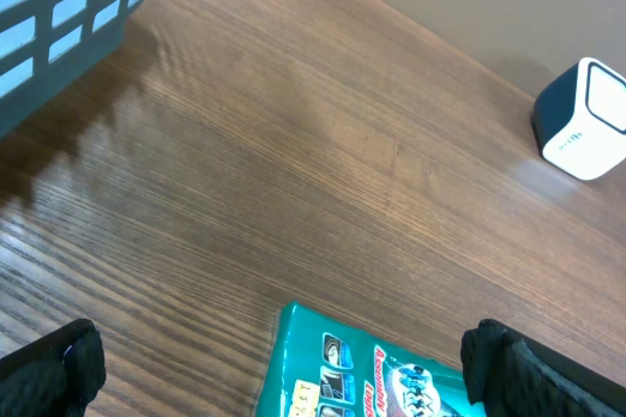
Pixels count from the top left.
The Euclidean distance from the gripper fingertips to the green packet is 4.6 inches.
